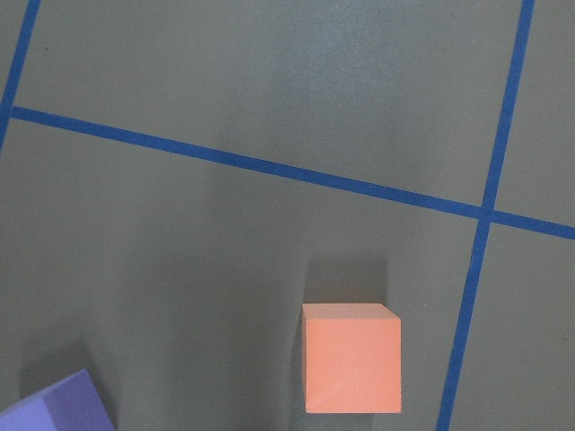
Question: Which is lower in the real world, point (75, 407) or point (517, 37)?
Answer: Point (517, 37).

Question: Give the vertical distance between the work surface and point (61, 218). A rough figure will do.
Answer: Around 0 centimeters.

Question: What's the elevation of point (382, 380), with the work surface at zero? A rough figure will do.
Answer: Around 6 centimeters.

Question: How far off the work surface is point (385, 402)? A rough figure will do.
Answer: Around 6 centimeters.

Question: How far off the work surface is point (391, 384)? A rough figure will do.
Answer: Around 6 centimeters.

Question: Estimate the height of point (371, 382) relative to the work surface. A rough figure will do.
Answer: Around 6 centimeters.

